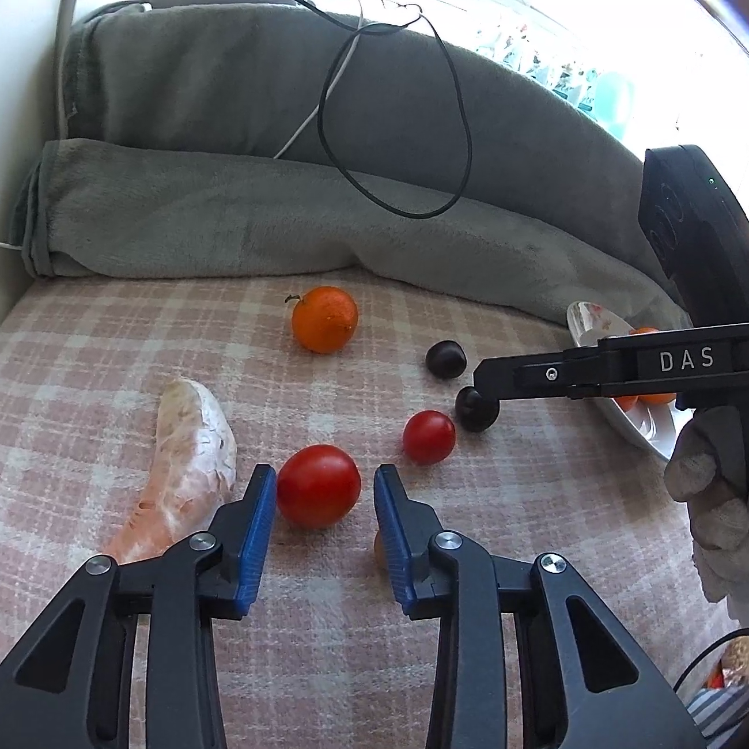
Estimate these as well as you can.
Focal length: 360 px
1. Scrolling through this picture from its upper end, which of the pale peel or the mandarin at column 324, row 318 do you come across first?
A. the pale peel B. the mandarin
B
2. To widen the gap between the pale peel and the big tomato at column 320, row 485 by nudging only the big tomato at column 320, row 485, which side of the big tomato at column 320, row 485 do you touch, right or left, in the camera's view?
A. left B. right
A
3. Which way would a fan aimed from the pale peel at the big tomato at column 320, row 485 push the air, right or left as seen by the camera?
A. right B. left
A
